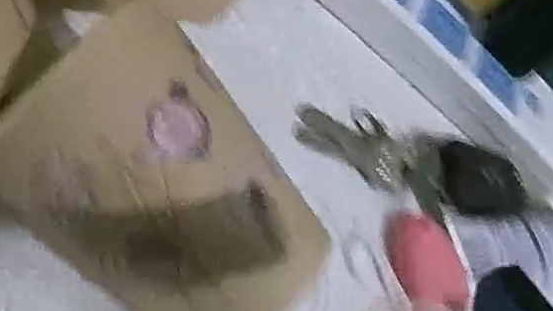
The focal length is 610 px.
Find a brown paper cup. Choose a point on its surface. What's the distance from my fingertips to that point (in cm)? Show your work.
Where the fingertips would meet: at (213, 252), depth ~ 13.1 cm
Brown paper cup: at (123, 159), depth ~ 15.0 cm
Ahead = object depth - fingertip depth = 15.0 - 13.1 = 1.9 cm
Right of the fingertips ~ -2.2 cm
Down from the fingertips ~ -1.8 cm
Straight-line distance = sqrt(ahead**2 + right**2 + down**2) = sqrt(1.9**2 + (-2.2)**2 + (-1.8)**2) = 3.4 cm
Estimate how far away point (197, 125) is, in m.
0.158
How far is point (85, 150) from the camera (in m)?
0.148
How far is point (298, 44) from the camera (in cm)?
29.5
